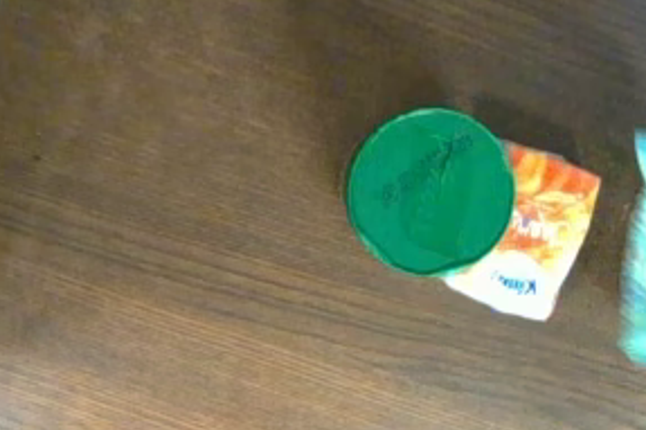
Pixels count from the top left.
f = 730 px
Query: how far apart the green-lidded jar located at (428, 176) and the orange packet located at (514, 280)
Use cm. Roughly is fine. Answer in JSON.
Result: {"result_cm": 9}
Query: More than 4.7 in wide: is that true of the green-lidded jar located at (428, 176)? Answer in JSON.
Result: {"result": false}
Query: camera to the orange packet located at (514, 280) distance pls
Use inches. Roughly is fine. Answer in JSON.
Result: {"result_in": 13}
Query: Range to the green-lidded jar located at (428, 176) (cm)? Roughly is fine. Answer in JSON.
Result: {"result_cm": 29}
